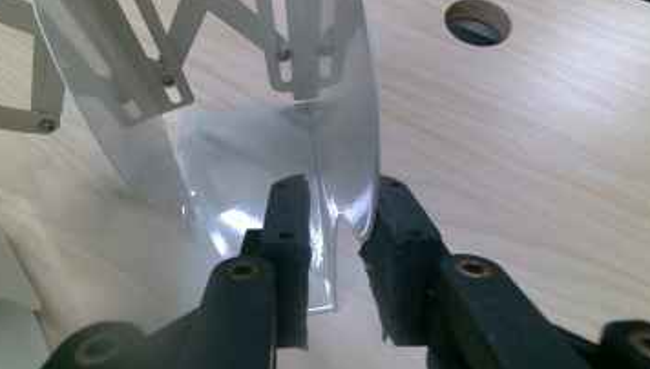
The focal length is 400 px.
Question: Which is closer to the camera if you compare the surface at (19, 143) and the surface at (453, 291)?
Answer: the surface at (453, 291)

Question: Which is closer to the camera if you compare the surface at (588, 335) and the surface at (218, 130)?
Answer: the surface at (588, 335)

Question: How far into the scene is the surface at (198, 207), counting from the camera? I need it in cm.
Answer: 23.6 centimetres

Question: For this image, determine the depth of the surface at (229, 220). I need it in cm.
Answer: 23.3 centimetres

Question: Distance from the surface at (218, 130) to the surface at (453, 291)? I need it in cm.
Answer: 21.8 centimetres

